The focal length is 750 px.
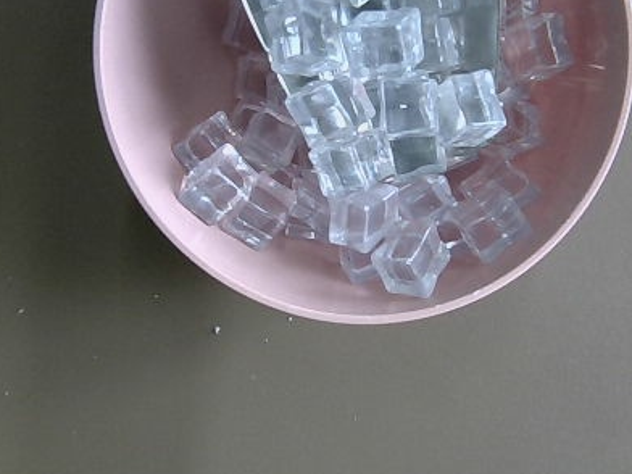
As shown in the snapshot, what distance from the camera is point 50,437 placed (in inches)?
15.28

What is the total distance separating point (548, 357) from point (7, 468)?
11.18 inches

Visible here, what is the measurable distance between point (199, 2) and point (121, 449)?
0.23m

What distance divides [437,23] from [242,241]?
11.9 cm

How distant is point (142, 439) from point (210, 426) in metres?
0.04

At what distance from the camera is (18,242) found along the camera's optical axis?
1.249 ft

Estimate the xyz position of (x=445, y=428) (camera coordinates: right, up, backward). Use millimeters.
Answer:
(67, -99, -383)

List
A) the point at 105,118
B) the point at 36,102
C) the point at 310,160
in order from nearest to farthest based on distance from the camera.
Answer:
1. the point at 105,118
2. the point at 310,160
3. the point at 36,102

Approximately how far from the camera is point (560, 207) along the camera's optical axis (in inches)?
11.24

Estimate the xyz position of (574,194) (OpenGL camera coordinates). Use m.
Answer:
(0.099, 0.016, -0.282)

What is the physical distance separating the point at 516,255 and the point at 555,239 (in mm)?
16

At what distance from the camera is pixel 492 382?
380 millimetres

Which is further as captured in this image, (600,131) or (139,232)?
(139,232)

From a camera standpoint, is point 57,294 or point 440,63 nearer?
point 440,63

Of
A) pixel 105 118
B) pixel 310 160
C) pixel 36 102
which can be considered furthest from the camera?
pixel 36 102

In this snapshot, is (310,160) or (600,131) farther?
(310,160)

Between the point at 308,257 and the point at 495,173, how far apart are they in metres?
0.09

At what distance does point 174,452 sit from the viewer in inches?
15.24

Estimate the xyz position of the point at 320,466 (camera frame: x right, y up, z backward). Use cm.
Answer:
(0.2, -11.9, -38.6)

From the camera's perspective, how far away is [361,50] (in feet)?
0.90

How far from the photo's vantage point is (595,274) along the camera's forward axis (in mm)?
374

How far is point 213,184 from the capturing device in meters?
0.31

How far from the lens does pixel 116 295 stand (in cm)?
38.1
